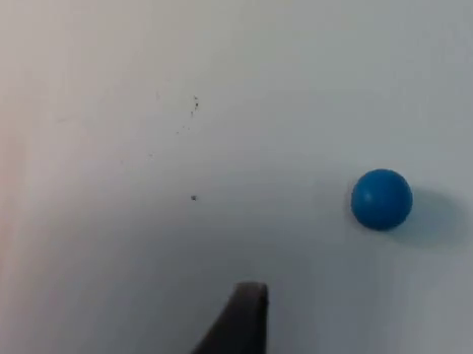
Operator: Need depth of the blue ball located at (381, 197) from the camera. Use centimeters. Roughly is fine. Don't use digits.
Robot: forty-two centimetres
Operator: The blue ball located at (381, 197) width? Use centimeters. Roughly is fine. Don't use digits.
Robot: four centimetres
